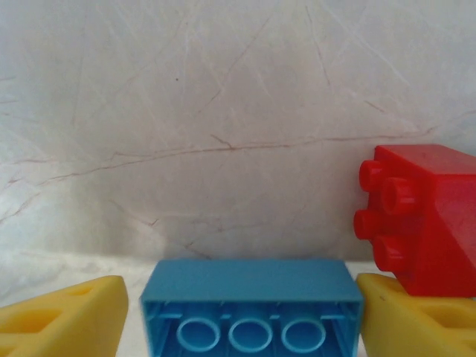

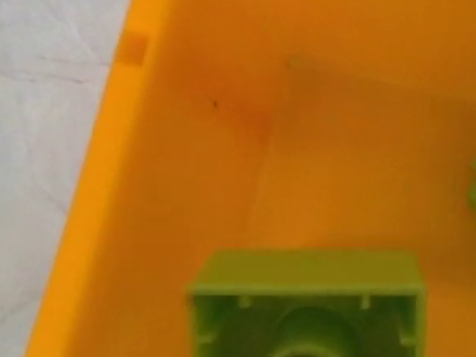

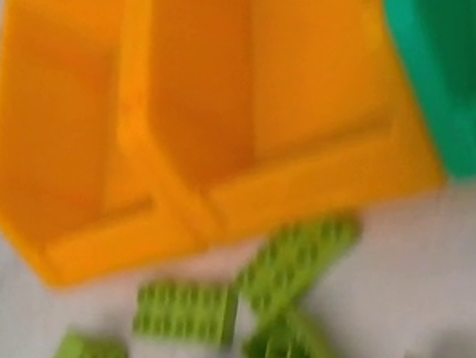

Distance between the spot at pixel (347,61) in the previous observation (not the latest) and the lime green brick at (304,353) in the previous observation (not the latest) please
4.2 inches.
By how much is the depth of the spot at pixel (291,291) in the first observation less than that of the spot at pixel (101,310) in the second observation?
2.1 inches.
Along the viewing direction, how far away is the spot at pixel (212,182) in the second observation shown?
6.5 inches.
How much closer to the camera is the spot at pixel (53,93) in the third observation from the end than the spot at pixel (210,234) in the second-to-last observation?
3.3 inches.
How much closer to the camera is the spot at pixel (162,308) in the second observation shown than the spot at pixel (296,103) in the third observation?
6.7 inches.
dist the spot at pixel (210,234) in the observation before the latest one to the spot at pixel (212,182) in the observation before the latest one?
0.6 inches.
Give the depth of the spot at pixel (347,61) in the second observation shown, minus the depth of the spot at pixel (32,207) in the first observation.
3.0 inches.
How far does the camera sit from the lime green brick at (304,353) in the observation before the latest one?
3.6 inches.
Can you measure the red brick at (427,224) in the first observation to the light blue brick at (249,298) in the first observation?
1.9 inches.
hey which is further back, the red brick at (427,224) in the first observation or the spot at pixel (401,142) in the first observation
The spot at pixel (401,142) in the first observation.
